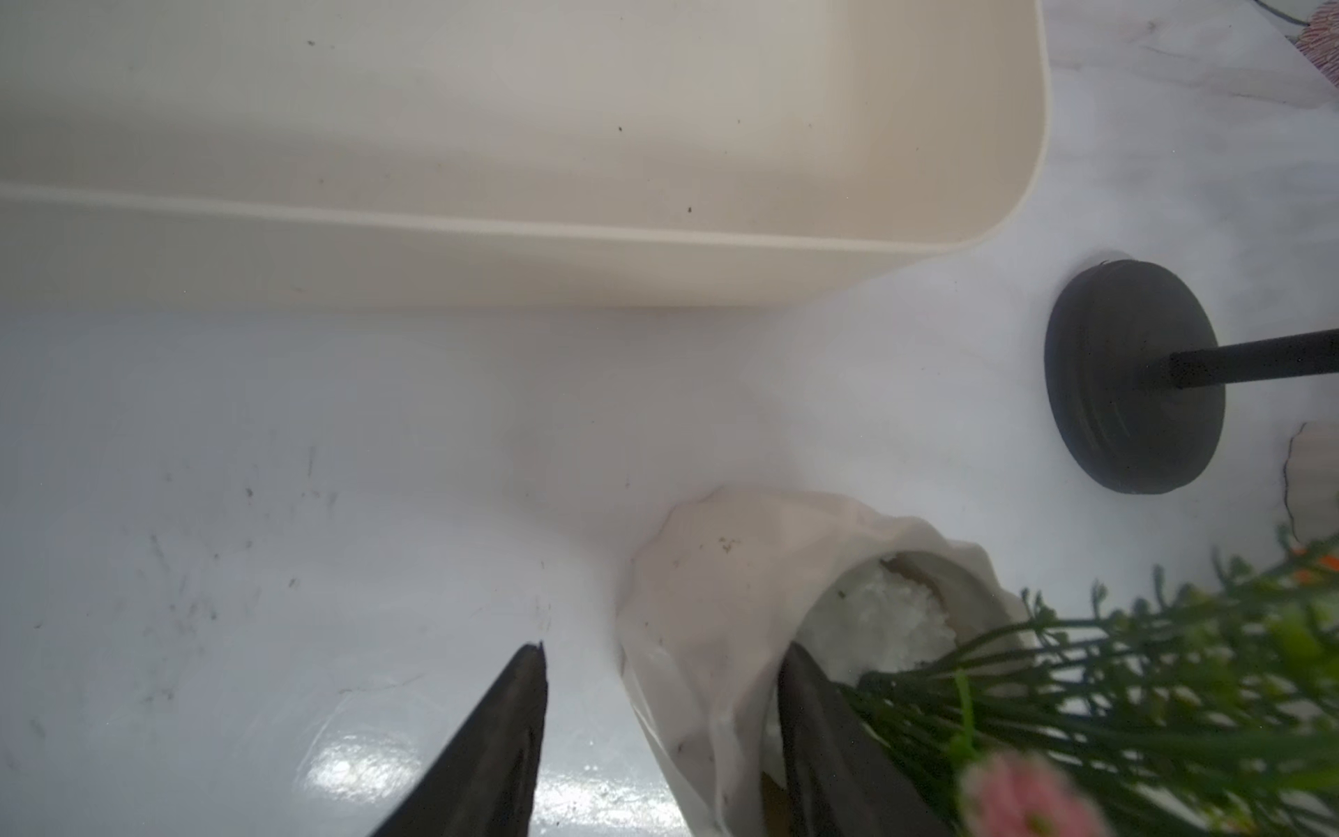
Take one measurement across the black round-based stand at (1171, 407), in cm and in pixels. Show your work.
Real size ~ 9.9 cm
Opposite edges: (1141, 493), (1204, 315)
Apparent size = sqrt((1204 - 1141)**2 + (493 - 315)**2) = 189 px
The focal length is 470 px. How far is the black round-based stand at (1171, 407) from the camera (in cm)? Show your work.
Distance from the camera = focal length * real size / apparent size = 470 * 9.9 / 189 = 24.6 cm
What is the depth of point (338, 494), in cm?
13.7
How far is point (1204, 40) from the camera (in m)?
0.295
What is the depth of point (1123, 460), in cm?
22.2
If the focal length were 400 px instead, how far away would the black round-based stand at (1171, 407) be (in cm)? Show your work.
Distance from the camera = focal length * real size / apparent size = 400 * 9.9 / 189 = 21.0 cm
